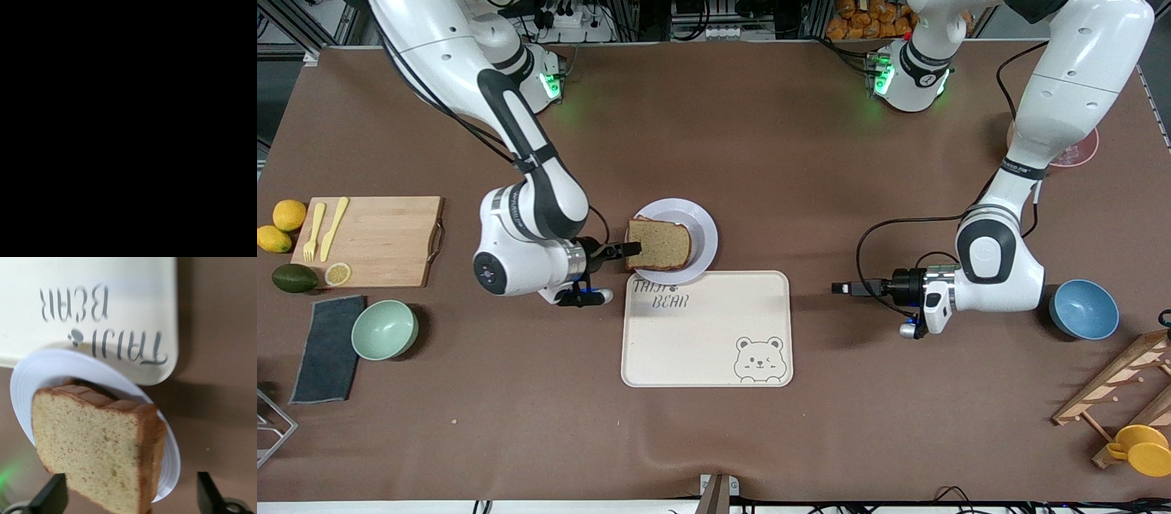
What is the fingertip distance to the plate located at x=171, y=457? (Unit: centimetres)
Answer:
6.5 cm
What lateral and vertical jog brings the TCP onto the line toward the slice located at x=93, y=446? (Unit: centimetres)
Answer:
3.6 cm to the left / 1.0 cm up
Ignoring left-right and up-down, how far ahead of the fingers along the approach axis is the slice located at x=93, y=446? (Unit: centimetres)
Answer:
3.6 cm
